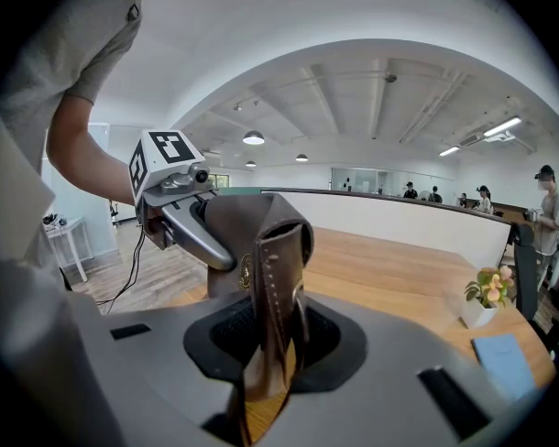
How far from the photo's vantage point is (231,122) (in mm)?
4037

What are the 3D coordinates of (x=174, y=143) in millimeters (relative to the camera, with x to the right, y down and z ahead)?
(-142, -108, 146)

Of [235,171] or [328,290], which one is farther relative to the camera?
[235,171]

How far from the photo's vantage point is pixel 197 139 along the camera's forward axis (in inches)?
195.54

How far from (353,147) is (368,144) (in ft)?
2.292

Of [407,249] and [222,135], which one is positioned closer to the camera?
[407,249]

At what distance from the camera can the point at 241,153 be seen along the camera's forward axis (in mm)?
6406

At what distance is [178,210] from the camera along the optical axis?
0.139 m

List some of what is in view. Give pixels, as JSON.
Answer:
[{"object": "stitched strap", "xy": [275, 255]}]

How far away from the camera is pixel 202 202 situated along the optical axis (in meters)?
0.172

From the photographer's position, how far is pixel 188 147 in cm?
16.6

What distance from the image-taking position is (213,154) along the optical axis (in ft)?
17.217

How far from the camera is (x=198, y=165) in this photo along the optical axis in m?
0.166

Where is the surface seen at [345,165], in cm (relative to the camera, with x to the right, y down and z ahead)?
(286.5, -252.3, 536.6)

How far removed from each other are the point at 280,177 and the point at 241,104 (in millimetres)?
3760

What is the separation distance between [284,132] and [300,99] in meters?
2.018

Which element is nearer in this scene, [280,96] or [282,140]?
[280,96]

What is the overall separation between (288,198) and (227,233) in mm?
854
